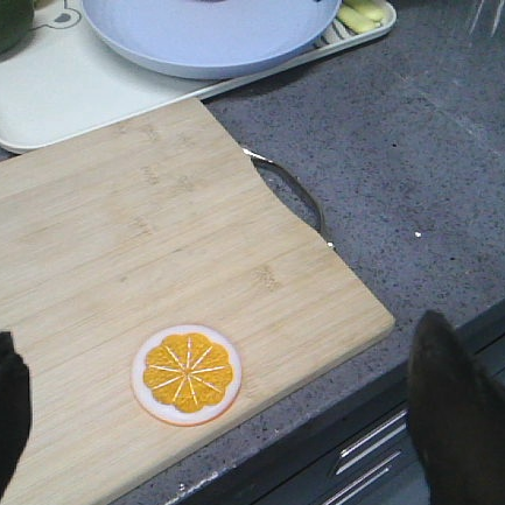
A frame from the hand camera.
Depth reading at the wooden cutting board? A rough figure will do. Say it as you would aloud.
three hundred forty-seven millimetres
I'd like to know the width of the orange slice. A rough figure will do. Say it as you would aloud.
fifty-eight millimetres
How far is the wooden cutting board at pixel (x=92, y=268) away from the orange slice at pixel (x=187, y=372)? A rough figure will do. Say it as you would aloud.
ninety-two millimetres
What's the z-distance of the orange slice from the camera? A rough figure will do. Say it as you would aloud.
three hundred four millimetres
